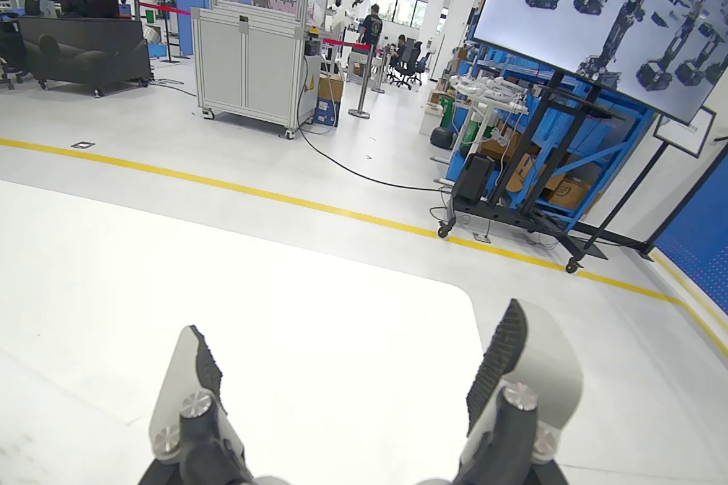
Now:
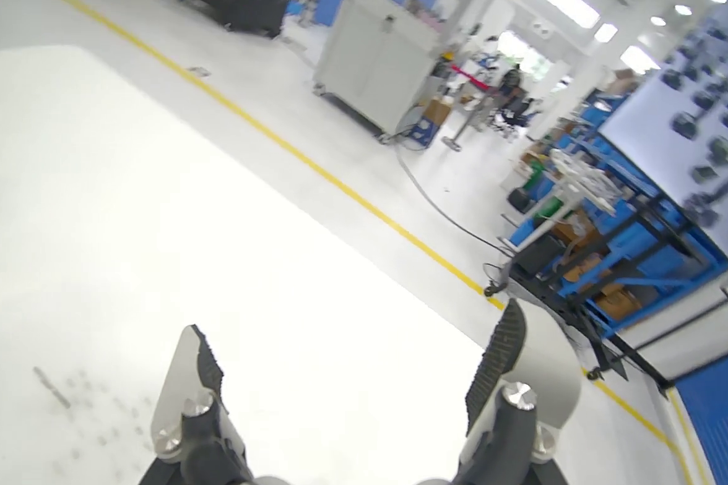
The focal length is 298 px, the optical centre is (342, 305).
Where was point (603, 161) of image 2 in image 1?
[503, 70]
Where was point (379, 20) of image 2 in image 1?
[235, 24]
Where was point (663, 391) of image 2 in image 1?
[644, 254]
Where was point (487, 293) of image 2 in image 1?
[441, 234]
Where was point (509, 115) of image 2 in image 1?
[403, 66]
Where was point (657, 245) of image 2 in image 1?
[576, 122]
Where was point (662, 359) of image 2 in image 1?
[632, 225]
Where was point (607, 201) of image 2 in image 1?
[517, 103]
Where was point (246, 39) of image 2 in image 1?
[123, 96]
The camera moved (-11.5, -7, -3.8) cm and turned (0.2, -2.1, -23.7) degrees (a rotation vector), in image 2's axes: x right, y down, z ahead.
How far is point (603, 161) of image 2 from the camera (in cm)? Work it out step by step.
Same point in image 1: (503, 70)
Lens distortion: too large to triangulate
Depth ≈ 298.7 cm
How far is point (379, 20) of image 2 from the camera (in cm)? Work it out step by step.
Same point in image 1: (235, 24)
Lens distortion: too large to triangulate
Depth ≈ 238.3 cm
